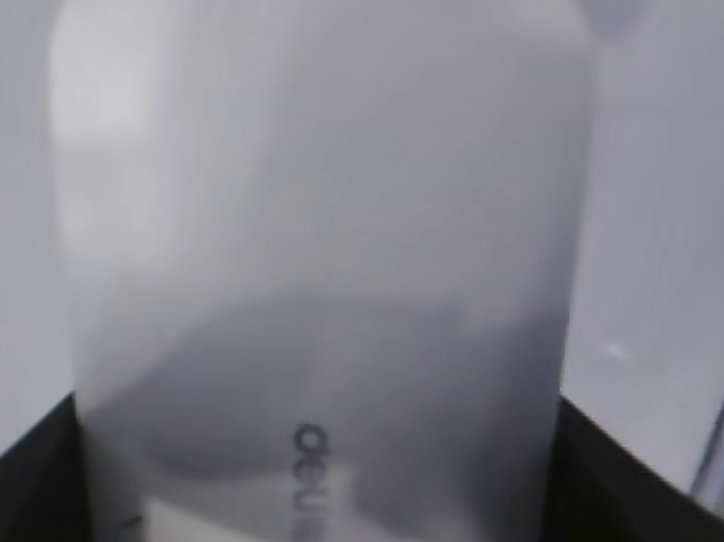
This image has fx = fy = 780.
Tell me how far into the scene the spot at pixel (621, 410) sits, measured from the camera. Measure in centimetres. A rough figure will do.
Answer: ~24 centimetres
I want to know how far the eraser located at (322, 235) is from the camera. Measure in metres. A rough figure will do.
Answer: ~0.10 metres
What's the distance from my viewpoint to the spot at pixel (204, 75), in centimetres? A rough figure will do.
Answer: ~9 centimetres
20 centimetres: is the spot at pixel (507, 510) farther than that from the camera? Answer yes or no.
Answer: No
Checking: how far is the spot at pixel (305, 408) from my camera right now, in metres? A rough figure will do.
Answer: ~0.10 metres
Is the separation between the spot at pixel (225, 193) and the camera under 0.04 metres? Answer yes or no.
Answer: No
